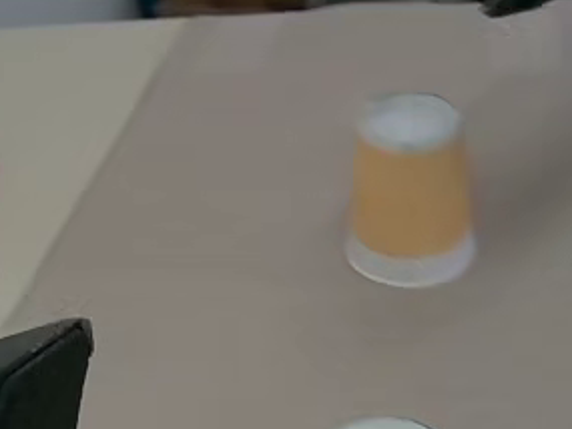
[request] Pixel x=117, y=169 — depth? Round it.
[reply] 57 cm.
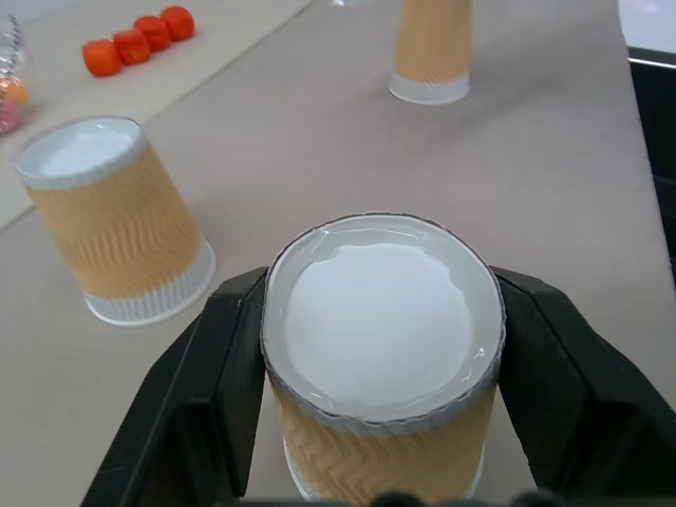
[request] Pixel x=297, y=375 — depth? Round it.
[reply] 8 cm.
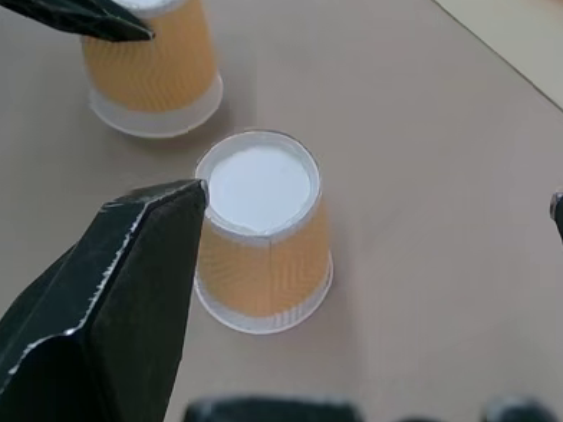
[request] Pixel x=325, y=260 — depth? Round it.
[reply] 28 cm.
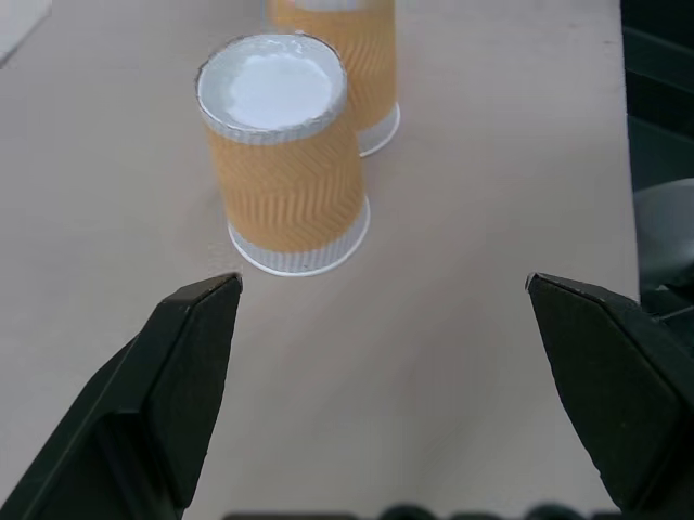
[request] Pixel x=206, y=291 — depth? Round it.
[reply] 8 cm.
